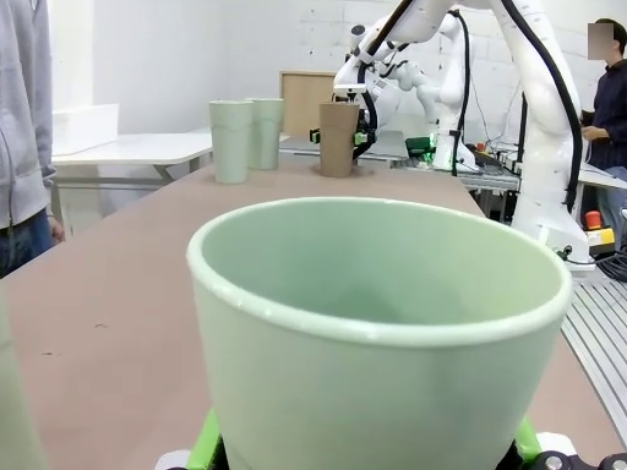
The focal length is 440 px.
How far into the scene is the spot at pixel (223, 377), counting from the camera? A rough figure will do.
It's roughly 8 cm from the lens.
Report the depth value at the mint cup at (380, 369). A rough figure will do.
I'd say 6 cm.
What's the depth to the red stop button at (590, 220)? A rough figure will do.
The red stop button at (590, 220) sits about 94 cm away.
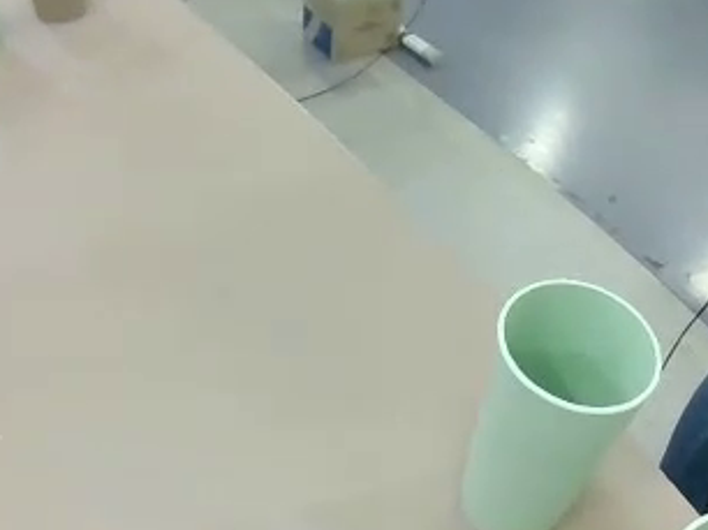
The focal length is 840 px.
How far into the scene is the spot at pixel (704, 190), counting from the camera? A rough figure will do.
It's roughly 203 cm from the lens.
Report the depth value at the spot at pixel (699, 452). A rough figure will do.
I'd say 121 cm.
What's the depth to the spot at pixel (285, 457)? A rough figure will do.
The spot at pixel (285, 457) sits about 52 cm away.
